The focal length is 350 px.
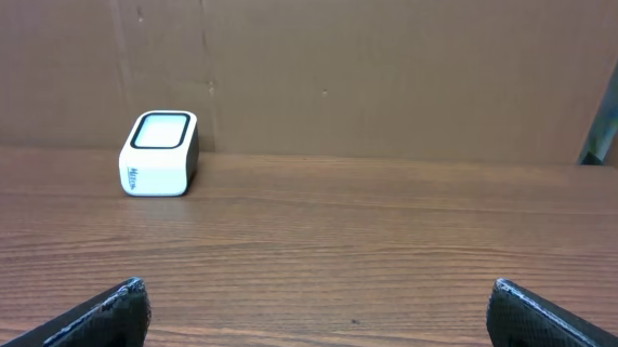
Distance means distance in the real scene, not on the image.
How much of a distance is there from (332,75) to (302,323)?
15.88 inches

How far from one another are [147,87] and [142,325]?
1.922ft

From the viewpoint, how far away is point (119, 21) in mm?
553

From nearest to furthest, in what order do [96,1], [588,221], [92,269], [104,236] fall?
[92,269] → [104,236] → [588,221] → [96,1]

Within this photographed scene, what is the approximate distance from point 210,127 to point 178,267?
1.043ft

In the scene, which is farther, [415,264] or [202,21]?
[202,21]

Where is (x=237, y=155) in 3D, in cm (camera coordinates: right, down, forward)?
(-12.8, -3.3, 63.7)

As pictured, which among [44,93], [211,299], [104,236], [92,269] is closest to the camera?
[211,299]

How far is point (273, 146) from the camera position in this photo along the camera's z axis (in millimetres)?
640

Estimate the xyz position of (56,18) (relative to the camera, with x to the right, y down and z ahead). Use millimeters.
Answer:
(-398, -244, 554)

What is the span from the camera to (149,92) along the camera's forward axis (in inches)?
23.73

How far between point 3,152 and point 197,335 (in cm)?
57.7

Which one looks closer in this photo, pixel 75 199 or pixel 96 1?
pixel 75 199

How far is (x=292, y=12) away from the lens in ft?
1.77

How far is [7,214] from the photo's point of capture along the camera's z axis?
0.45m

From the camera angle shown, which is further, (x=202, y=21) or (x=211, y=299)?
(x=202, y=21)

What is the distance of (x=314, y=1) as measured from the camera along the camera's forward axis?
0.53 metres

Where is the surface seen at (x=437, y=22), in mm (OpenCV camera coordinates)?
(201, -236, 538)

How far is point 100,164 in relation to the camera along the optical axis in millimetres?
586

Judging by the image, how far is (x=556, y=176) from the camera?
58.9 centimetres

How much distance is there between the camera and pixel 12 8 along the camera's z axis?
0.55 metres

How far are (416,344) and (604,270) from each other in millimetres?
252

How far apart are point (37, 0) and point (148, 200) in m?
0.37
